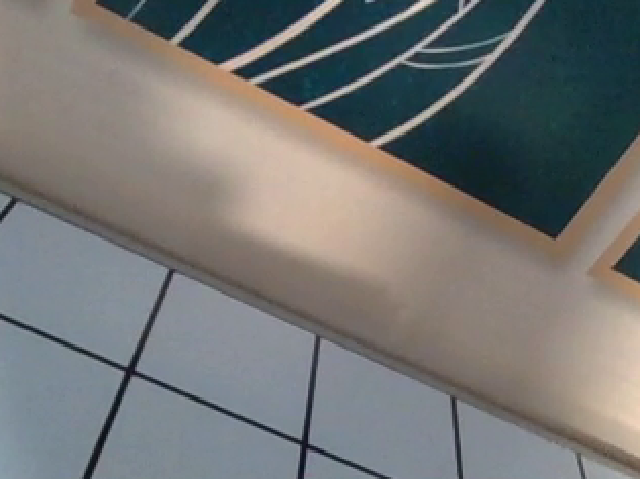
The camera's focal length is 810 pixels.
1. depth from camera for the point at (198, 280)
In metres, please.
0.499 metres
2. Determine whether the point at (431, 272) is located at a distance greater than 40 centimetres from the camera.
yep
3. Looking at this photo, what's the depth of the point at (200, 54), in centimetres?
47.1 centimetres
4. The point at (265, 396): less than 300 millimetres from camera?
nope
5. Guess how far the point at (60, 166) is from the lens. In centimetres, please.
50.4 centimetres
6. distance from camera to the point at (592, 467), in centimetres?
53.4 centimetres
